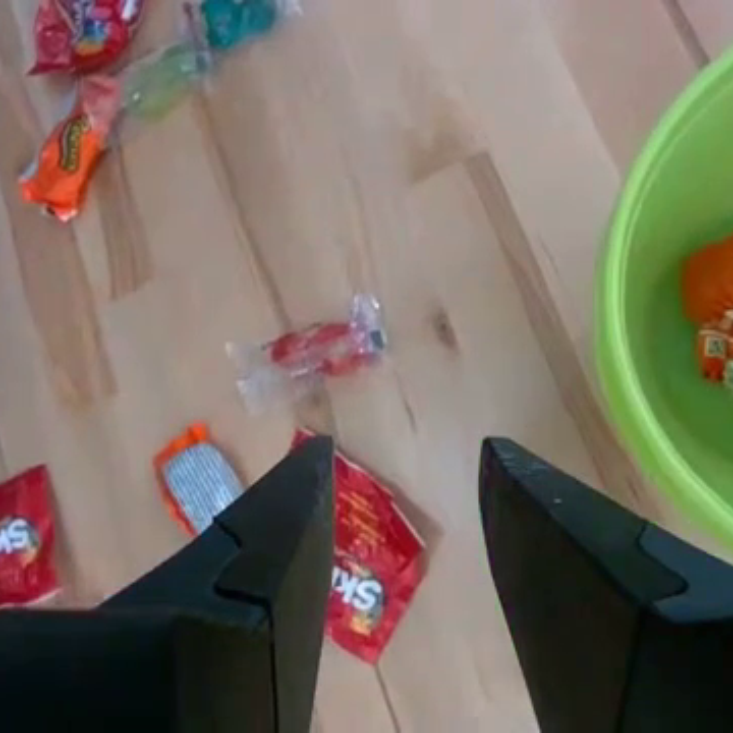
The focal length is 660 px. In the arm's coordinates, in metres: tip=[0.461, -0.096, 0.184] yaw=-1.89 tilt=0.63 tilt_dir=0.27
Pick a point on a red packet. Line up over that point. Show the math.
Red packet: at (375, 538)
Going straight down, the gripper lands at: (550, 470)
Error right in the image ≈ -0.074 m
Error up in the image ≈ -0.030 m
Image right, in the arm's axes = (cos(yaw), sin(yaw)) = (cos(-1.89), sin(-1.89)) = (-0.314, -0.949)
Image up, in the arm's axes = (-sin(yaw), cos(yaw)) = (0.949, -0.314)
Move = error right × image right + error up × image up = -0.074 × (-0.314, -0.949) + (-0.030) × (0.949, -0.314) = (-0.005, 0.080) m
Target = tip + move = (0.461, -0.096) + (-0.005, 0.080) = (0.456, -0.016) m
Length of the move = √((-0.005)² + 0.080²) = 0.080 m
Lined up already (within 0.02 m)? 0.080 ≥ 0.02, so no
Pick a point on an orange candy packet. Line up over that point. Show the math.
Orange candy packet: at (60, 174)
Going straight down, the gripper lands at: (550, 470)
Error right in the image ≈ -0.246 m
Error up in the image ≈ 0.156 m
Image right, in the arm's axes = (cos(yaw), sin(yaw)) = (cos(-1.89), sin(-1.89)) = (-0.314, -0.949)
Image up, in the arm's axes = (-sin(yaw), cos(yaw)) = (0.949, -0.314)
Move = error right × image right + error up × image up = -0.246 × (-0.314, -0.949) + 0.156 × (0.949, -0.314) = (0.225, 0.184) m
Target = tip + move = (0.461, -0.096) + (0.225, 0.184) = (0.686, 0.088) m
Length of the move = √(0.225² + 0.184²) = 0.291 m
Lined up already (within 0.02 m)? 0.291 ≥ 0.02, so no
